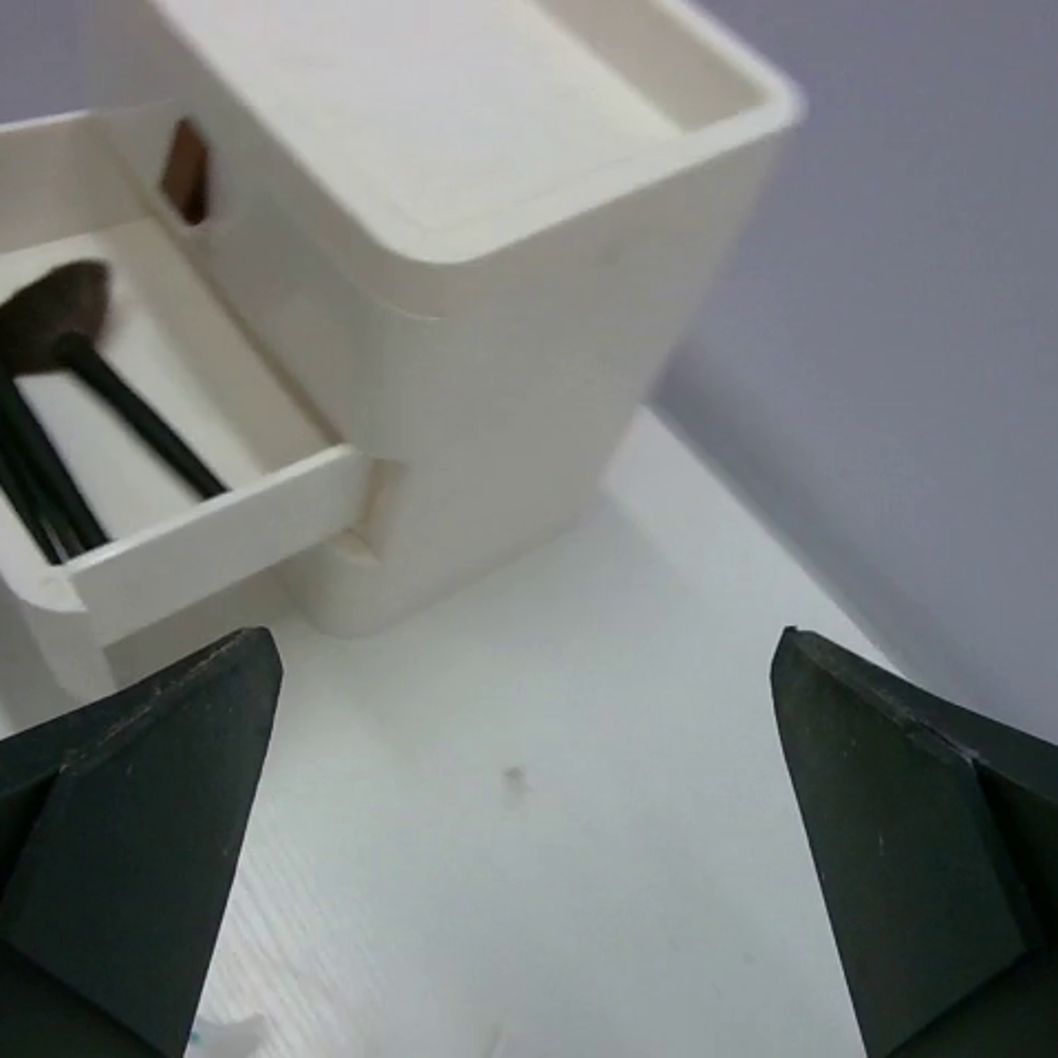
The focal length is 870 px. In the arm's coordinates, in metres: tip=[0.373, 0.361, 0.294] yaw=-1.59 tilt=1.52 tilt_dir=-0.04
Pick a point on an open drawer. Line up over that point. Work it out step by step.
Open drawer: pixel (199, 563)
Spot straight below the gripper: (336, 977)
Error right in the picture ≈ -0.081 m
Error up in the picture ≈ 0.117 m
Picture right, in the arm's axes = (cos(yaw), sin(yaw)) = (cos(-1.59), sin(-1.59)) = (-0.019, -1.000)
Picture up, in the arm's axes = (-sin(yaw), cos(yaw)) = (1.000, -0.019)
Move = error right × picture right + error up × picture up = -0.081 × (-0.019, -1.000) + 0.117 × (1.000, -0.019) = (0.119, 0.079) m
New position = tip + move = (0.373, 0.361) + (0.119, 0.079) = (0.492, 0.440) m
Distance to move = √(0.119² + 0.079²) = 0.143 m
Already lined up (within 0.02 m)? 0.143 ≥ 0.02, so no
